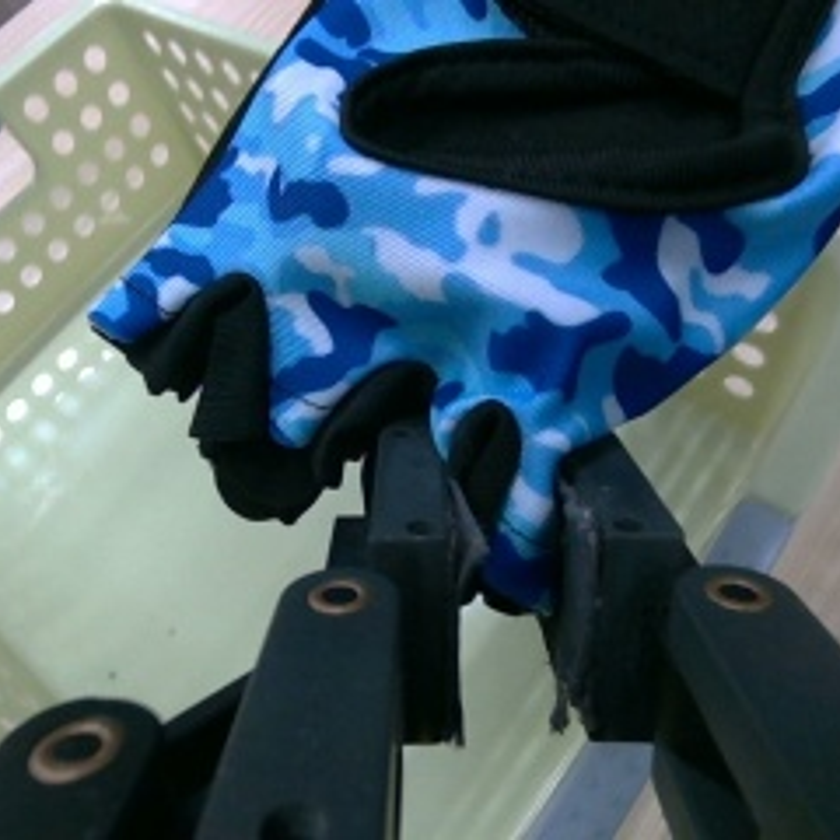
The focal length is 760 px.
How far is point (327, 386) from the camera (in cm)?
9.3
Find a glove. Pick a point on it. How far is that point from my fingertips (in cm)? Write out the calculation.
Where the fingertips would meet: pixel (495, 471), depth ≈ 11.4 cm
Glove: pixel (526, 187), depth ≈ 8.3 cm
Forward = object depth - fingertip depth = 8.3 - 11.4 = -3.1 cm
Right of the fingertips ≈ 0.1 cm
Down from the fingertips ≈ -3.3 cm
Total distance = √(forward² + right² + down²) = √((-3.1)² + 0.1² + (-3.3)²) = 4.5 cm
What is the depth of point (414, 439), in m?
0.094
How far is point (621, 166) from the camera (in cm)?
8.2
